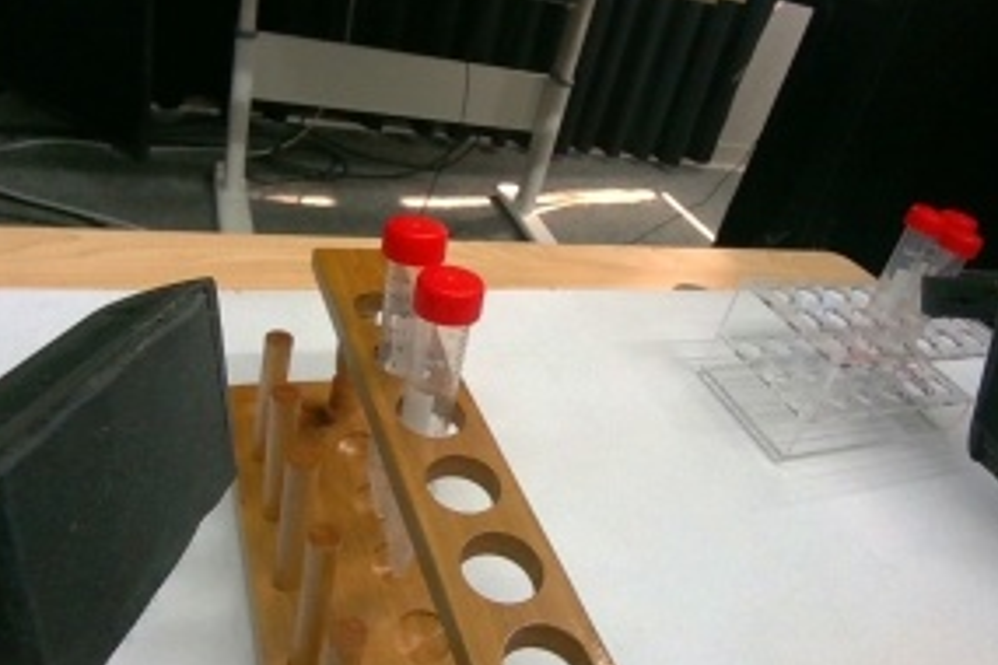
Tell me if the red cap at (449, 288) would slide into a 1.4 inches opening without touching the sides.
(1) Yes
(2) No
1
